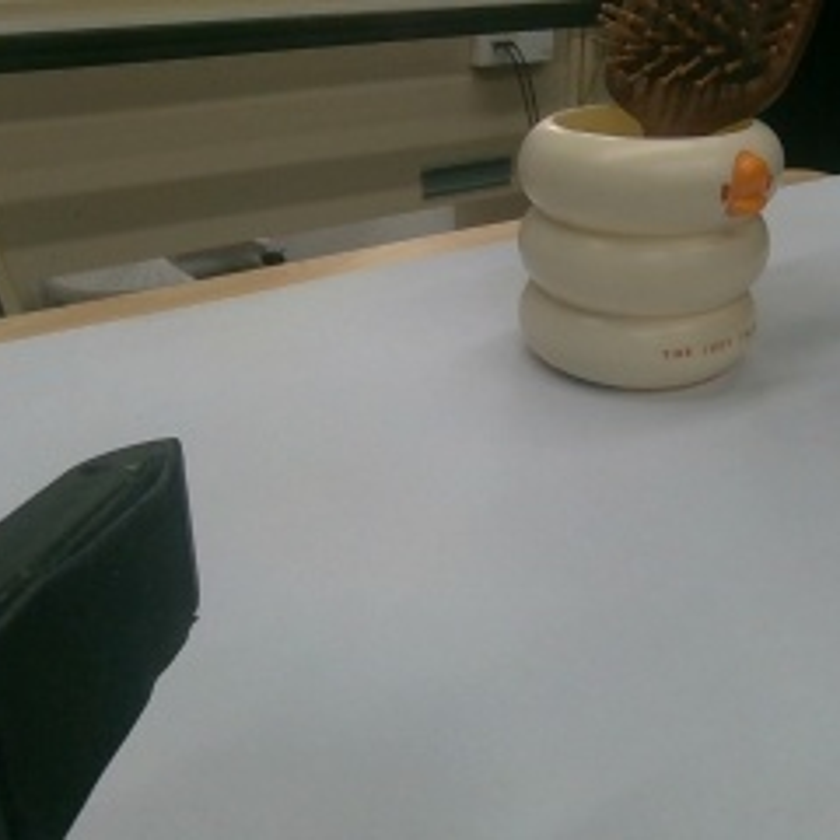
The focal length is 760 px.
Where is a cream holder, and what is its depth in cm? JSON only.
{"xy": [642, 229], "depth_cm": 27.2}
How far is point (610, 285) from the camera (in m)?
0.28
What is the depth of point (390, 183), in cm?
152.1
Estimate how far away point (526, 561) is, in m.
0.22
